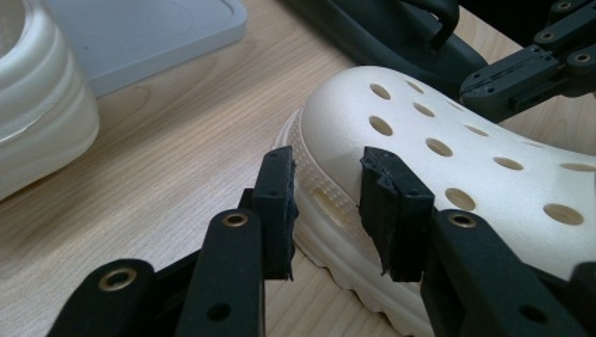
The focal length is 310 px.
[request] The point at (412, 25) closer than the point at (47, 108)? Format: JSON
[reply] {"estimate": false}
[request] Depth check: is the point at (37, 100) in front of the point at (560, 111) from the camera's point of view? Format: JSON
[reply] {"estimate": true}
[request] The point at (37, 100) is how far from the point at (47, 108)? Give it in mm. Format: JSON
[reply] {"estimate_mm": 5}
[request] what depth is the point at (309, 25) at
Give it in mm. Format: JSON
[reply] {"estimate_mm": 253}
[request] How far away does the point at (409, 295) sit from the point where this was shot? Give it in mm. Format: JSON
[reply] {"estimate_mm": 103}
